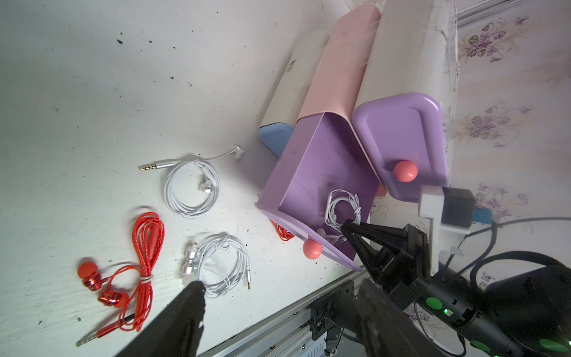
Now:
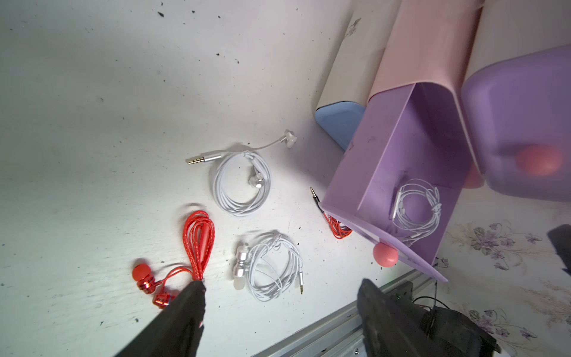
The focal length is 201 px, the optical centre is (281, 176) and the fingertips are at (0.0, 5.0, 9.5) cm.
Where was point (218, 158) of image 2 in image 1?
[170, 166]
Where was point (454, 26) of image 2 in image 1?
[349, 75]
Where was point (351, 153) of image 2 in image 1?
[280, 162]
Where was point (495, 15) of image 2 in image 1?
[373, 70]
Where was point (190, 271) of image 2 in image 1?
[138, 270]
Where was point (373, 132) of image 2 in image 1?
[295, 147]
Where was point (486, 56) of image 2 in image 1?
[364, 96]
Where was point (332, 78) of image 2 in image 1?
[272, 103]
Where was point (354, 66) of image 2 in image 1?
[288, 96]
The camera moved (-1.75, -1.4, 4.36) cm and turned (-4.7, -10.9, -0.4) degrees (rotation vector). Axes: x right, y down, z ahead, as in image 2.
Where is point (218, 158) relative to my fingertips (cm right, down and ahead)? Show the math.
Match in image 1: (170, 166)
Lens distortion: small
With the camera's turn undone = (170, 166) rotated by (4.7, 10.9, 0.4) degrees = (215, 150)
Parallax in y = 150 - 158 = -8 px, too small to triangulate
Estimated depth ~ 19.5 cm
Right of the camera ~ -6.2 cm
Down from the camera ~ -1.6 cm
From the fingertips = (right, down, depth) - fingertips = (-6.2, -1.6, 19.5) - (0.0, 5.0, 9.5) = (-6.2, -6.6, 10.0) cm
Between the fingers? no
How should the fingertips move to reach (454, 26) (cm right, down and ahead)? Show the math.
Match in image 1: (349, 75)
Lens distortion: small
With the camera's turn undone = (349, 75) rotated by (4.7, 10.9, 0.4) degrees = (401, 43)
Parallax in x = 401 - 454 = -53 px
Pixels from centre = 401 - 281 = 120 px
Depth = (focal length * move right - pixels from centre * move ahead) / parallax = (201 * (-1.75) - 120 * 4.36) / (-53) = (-351.75 - 523.2) / (-53) = -874.95 / (-53) = 16.5 cm
Right of the camera ~ 14.3 cm
Down from the camera ~ -11.6 cm
From the fingertips = (right, down, depth) - fingertips = (14.3, -11.6, 16.5) - (0.0, 5.0, 9.5) = (14.3, -16.6, 7.0) cm
Between the fingers? no
